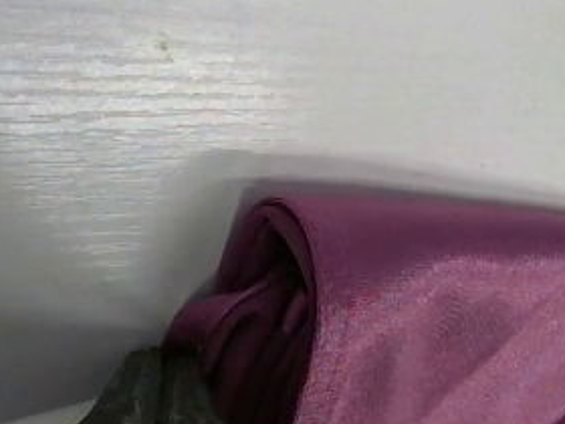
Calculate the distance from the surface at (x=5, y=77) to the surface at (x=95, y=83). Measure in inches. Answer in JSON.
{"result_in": 0.5}
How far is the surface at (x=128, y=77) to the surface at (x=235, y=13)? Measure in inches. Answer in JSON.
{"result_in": 0.7}
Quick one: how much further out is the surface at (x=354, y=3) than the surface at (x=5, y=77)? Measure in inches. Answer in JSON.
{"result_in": 1.1}
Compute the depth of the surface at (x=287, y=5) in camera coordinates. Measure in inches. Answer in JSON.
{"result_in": 4.9}
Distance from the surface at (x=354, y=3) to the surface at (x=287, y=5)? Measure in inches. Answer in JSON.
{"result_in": 0.5}
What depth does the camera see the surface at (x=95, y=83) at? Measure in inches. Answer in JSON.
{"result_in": 4.4}
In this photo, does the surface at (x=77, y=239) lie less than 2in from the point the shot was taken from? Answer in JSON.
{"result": false}
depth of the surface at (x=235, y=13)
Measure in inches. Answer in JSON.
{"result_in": 4.7}
